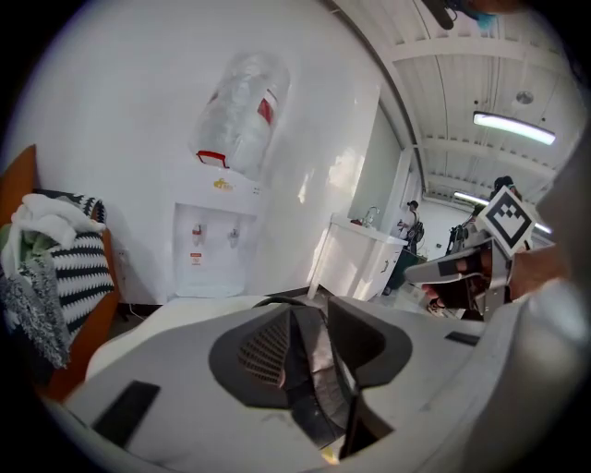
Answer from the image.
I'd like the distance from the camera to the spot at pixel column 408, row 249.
Around 252.5 cm.
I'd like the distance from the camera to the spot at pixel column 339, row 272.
Around 107.3 cm.
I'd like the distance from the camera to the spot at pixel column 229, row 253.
Around 42.3 cm.
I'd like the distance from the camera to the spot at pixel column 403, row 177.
Around 237.6 cm.
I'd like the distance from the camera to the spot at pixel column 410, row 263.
Around 162.8 cm.
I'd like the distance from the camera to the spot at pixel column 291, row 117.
Around 67.1 cm.
